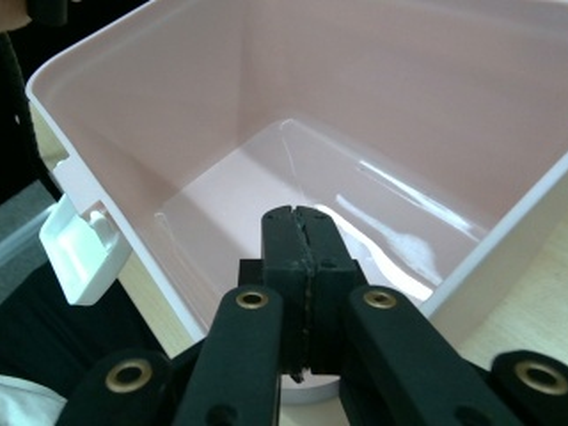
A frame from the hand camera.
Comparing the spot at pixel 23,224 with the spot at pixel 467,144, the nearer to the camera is the spot at pixel 467,144.
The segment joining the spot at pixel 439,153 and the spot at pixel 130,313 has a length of 0.264 m.
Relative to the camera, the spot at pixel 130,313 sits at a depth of 0.316 m.
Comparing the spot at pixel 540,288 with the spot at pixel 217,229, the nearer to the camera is the spot at pixel 540,288.
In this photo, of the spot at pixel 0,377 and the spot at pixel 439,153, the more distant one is the spot at pixel 0,377.
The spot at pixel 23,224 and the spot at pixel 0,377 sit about 1.130 m from each other.
